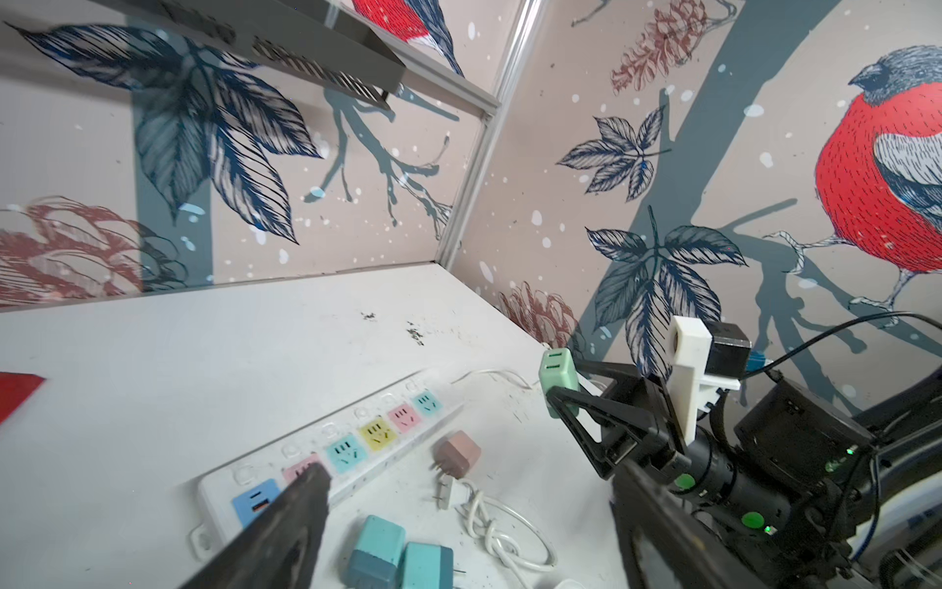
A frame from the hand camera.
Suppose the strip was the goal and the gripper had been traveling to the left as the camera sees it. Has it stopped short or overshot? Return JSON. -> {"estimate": "stopped short"}
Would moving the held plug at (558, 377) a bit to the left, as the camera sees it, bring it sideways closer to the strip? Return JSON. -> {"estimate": "yes"}
